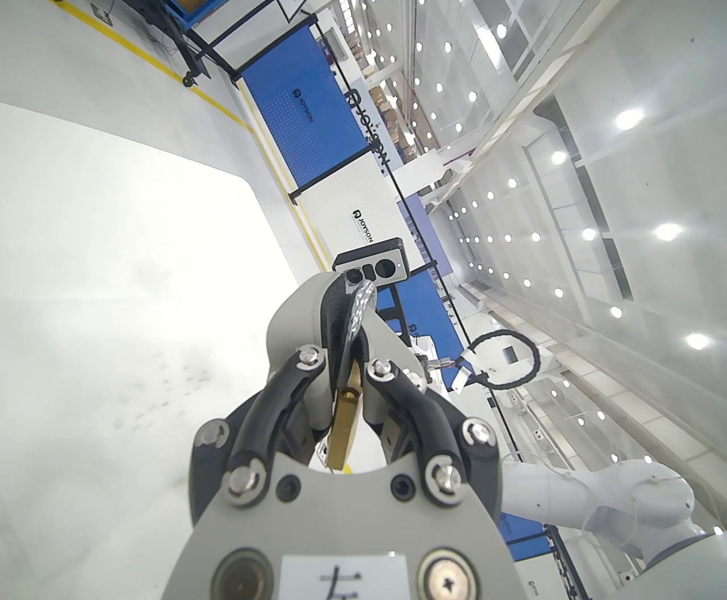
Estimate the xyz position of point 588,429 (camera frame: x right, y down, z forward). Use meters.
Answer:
(4.870, 2.684, 5.317)

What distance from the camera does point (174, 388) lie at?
0.299m

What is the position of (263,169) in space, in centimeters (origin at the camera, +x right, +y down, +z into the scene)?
(-88.4, -129.3, 264.8)

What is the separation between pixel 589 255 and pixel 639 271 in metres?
0.925

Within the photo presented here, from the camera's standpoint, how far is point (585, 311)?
5.166 metres

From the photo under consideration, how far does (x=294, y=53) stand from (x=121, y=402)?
366.9 cm

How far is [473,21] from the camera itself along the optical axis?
4.090 metres

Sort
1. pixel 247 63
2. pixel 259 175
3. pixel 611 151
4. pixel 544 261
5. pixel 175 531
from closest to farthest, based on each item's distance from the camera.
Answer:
pixel 175 531, pixel 259 175, pixel 247 63, pixel 611 151, pixel 544 261

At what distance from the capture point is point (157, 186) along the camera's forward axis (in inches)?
15.37

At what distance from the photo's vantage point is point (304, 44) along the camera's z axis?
2685mm

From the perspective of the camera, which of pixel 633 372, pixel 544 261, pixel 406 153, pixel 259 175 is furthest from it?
pixel 406 153

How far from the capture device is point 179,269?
371mm

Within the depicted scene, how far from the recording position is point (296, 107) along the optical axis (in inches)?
111.98

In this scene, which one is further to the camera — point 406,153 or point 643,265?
point 406,153

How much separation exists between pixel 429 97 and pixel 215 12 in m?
5.561

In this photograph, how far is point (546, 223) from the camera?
5.076 m

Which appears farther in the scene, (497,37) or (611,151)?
(497,37)

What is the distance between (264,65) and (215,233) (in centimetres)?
340.9

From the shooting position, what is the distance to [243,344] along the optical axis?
437 mm

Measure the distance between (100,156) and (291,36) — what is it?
138.18 inches

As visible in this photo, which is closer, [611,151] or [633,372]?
[611,151]

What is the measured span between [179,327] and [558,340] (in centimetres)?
780.8

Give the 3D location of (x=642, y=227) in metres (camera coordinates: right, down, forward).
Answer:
(3.884, -0.969, 3.360)
